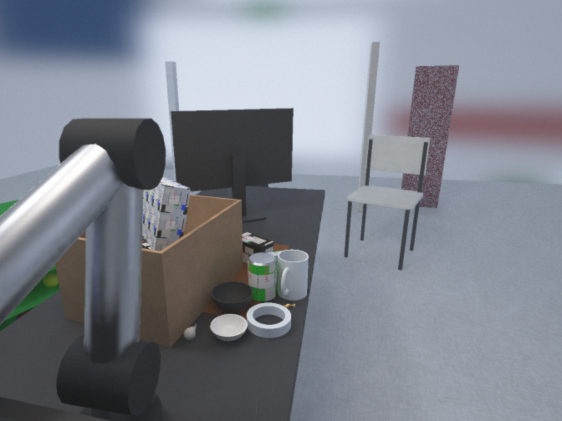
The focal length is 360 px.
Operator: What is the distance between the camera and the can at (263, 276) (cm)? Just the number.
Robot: 91.0
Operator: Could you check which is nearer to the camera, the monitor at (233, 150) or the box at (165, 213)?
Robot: box
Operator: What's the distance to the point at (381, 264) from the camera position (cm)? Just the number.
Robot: 261.1
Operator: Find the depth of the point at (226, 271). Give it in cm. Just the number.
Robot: 99.8
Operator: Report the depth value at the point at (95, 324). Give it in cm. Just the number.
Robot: 48.3
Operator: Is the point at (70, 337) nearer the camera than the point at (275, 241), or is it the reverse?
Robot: point at (70, 337)
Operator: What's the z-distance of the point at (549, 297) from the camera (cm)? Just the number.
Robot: 224.8
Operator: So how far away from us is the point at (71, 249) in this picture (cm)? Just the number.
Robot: 76.1
